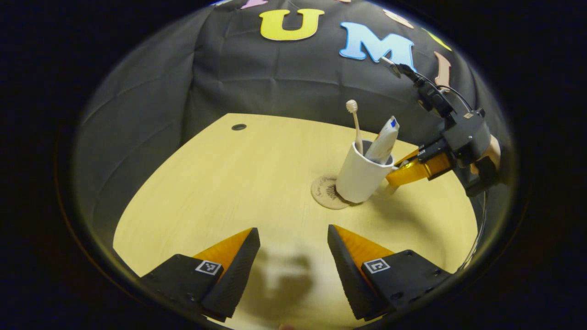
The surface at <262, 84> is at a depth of 61.9 cm.
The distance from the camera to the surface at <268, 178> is 34.4 cm.
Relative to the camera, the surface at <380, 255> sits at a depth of 7.6 cm.
